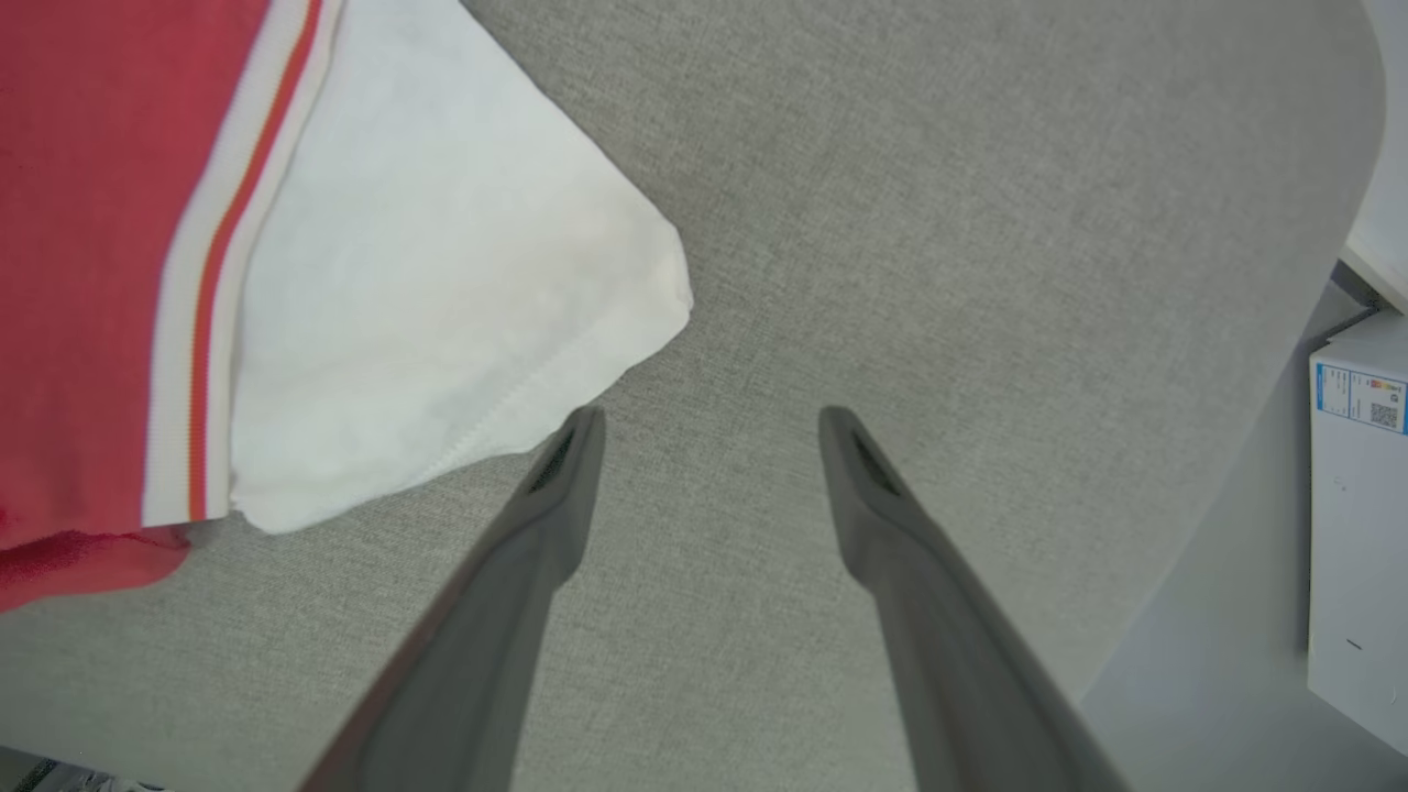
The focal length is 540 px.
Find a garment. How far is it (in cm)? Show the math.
Position in the image: (466, 287)
Opposite edges: (232, 436), (564, 116)
Size in pixels = sqrt((564 - 232)^2 + (436 - 116)^2) = 461 px
True size ≈ 12.7 cm
Distance from the camera = focal length * true size / size in pixels = 540 * 12.7 / 461 = 14.9 cm
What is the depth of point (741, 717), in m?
0.210
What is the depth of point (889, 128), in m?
0.161
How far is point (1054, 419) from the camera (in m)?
0.200
